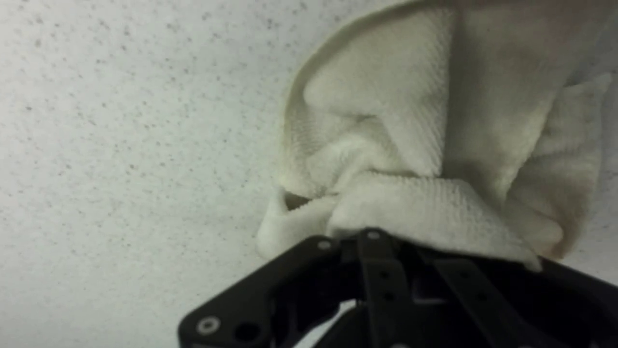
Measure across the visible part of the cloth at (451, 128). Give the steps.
True span: about 13.6 cm
Edges: (283, 121), (599, 135)
Span in the image = sqrt((599 - 283)^2 + (135 - 121)^2) = 316 px
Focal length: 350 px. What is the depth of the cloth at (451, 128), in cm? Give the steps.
Distance = focal length * true span / span in the image = 350 * 13.6 / 316 = 15.1 cm
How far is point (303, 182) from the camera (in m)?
0.170
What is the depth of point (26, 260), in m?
0.251
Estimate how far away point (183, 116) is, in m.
0.166
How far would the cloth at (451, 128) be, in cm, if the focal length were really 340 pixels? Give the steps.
Distance = focal length * true span / span in the image = 340 * 13.6 / 316 = 14.6 cm
